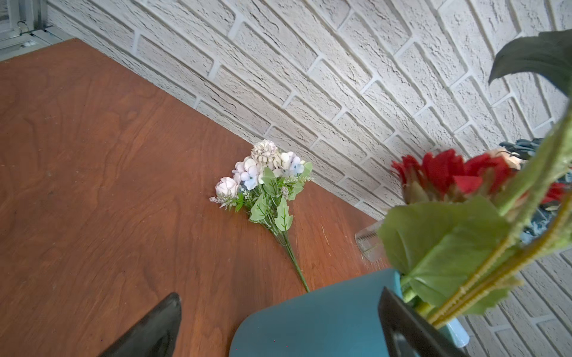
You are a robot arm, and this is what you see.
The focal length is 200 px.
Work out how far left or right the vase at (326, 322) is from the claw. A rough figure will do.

4 centimetres to the right, roughly.

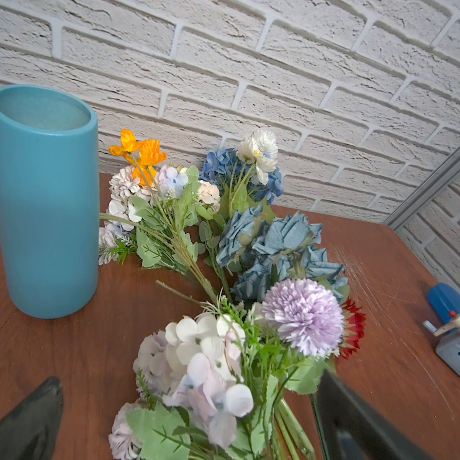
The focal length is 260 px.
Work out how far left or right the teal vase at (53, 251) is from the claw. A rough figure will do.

13 centimetres to the left, roughly.

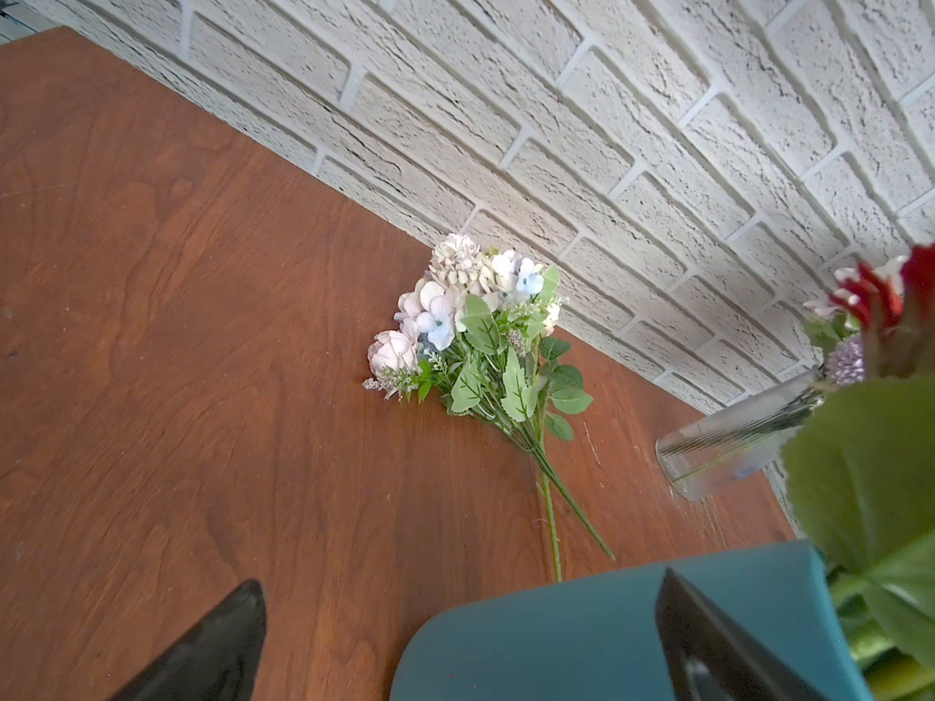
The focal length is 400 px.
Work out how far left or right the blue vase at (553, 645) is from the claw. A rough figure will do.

3 centimetres to the right, roughly.

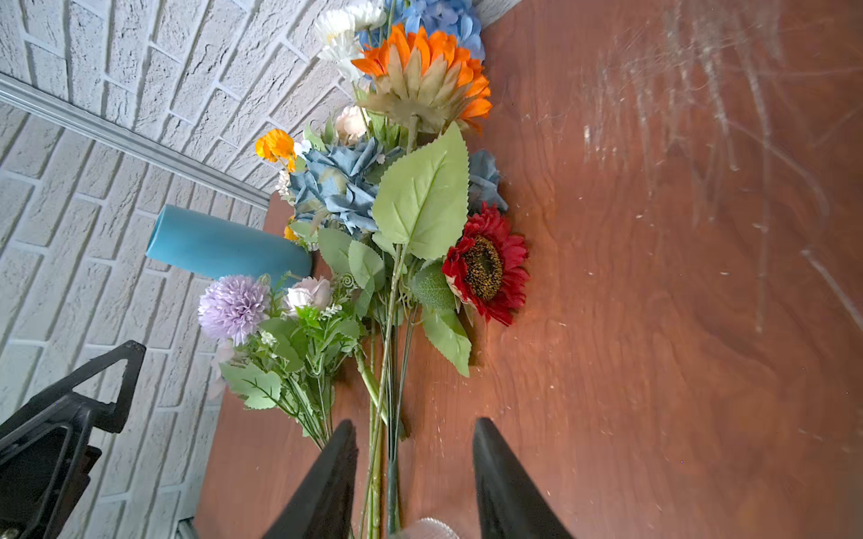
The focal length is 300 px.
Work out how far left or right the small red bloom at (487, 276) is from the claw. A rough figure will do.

5 centimetres to the right, roughly.

